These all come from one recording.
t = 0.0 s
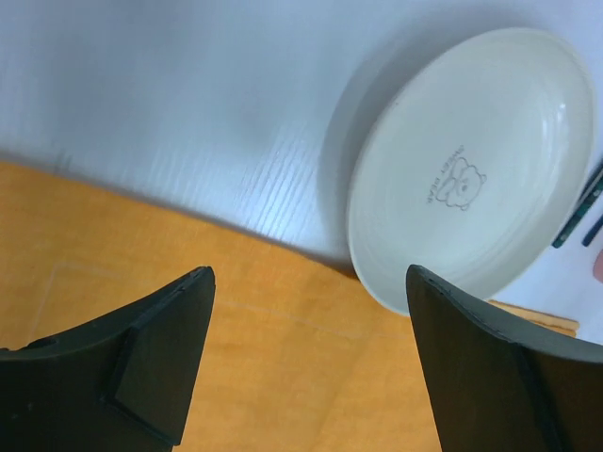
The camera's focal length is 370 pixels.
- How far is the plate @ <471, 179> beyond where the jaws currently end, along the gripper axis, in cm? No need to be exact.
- ~12 centimetres.
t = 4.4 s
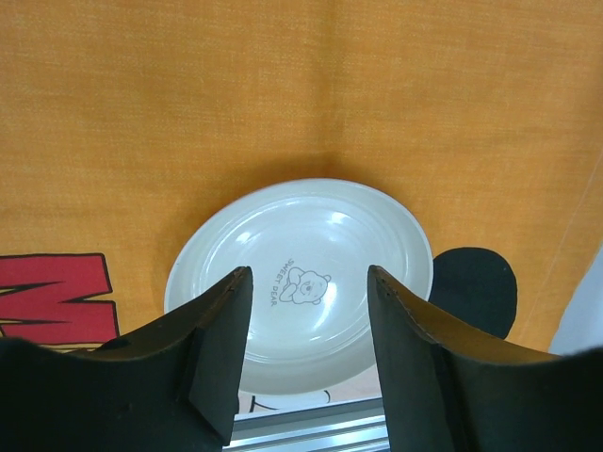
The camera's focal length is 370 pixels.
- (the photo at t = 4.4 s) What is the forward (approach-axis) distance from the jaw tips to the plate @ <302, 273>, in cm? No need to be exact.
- ~7 centimetres.
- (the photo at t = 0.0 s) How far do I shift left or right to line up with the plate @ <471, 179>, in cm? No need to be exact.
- 12 centimetres right.
